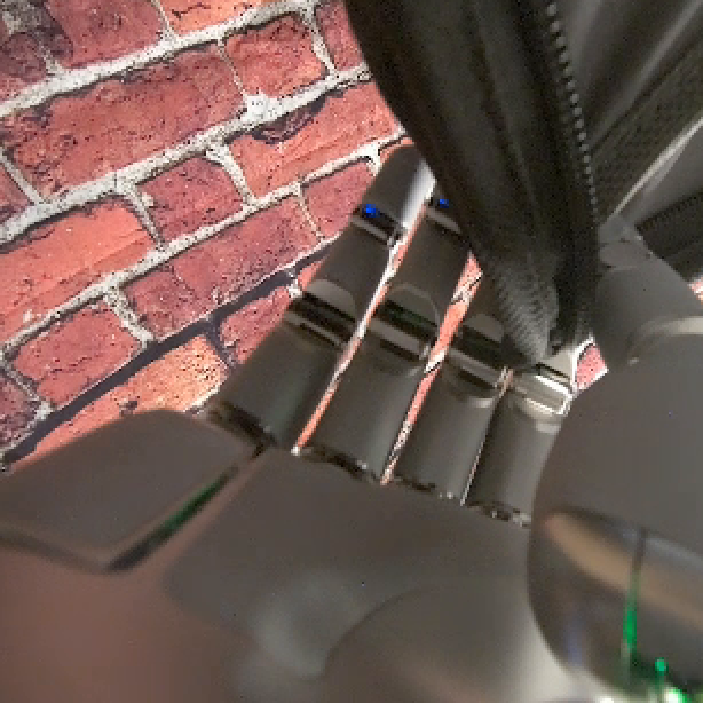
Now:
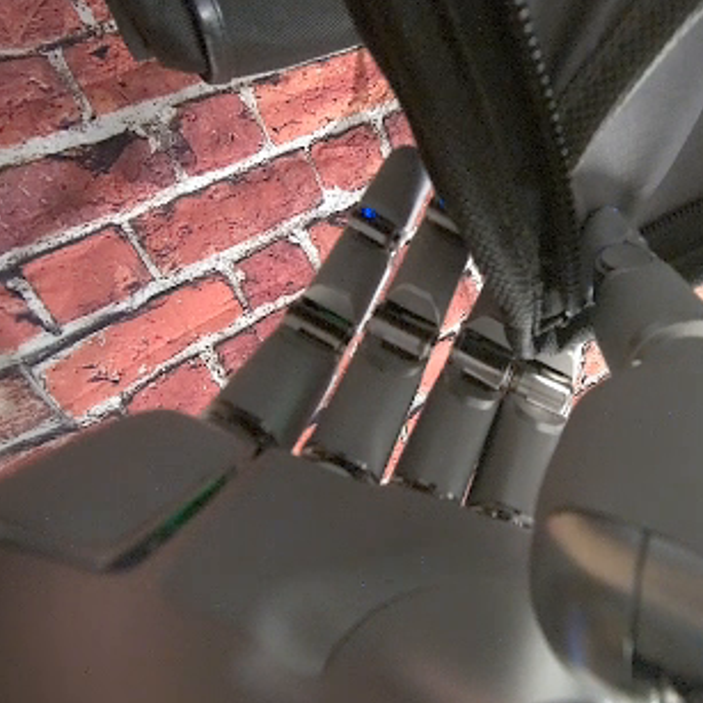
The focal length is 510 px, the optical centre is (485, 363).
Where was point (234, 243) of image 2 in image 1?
[135, 160]
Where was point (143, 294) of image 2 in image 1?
[18, 222]
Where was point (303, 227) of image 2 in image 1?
[223, 142]
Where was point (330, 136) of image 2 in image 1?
[250, 27]
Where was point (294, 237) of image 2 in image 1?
[212, 153]
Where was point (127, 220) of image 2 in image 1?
out of view
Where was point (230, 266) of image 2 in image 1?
[132, 189]
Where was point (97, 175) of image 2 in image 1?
out of view
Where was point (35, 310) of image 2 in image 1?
out of view
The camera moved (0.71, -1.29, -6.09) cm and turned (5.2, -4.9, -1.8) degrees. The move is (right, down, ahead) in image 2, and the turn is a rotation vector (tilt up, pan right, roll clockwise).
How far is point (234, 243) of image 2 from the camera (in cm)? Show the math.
Match in image 1: (135, 160)
Lens distortion: small, but non-square pixels can throw off triangulation
Estimated depth: about 54.7 cm
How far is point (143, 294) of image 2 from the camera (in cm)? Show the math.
Match in image 1: (18, 222)
Lens distortion: small, but non-square pixels can throw off triangulation
Estimated depth: about 50.5 cm
